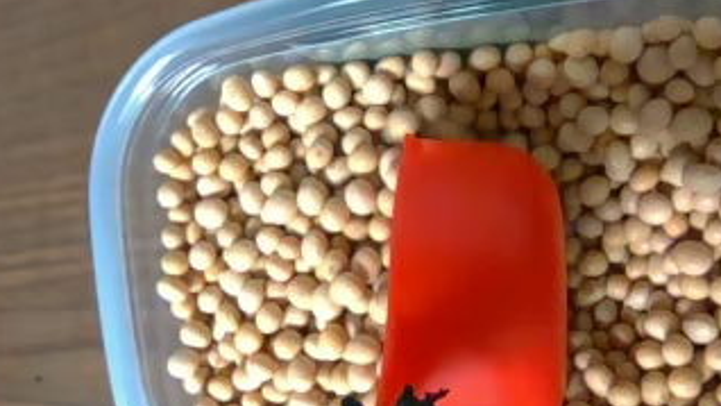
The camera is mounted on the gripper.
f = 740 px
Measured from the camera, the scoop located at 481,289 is 4.8 inches away.
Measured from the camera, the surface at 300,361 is 6.5 inches away.
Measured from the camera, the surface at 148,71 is 6.1 inches away.
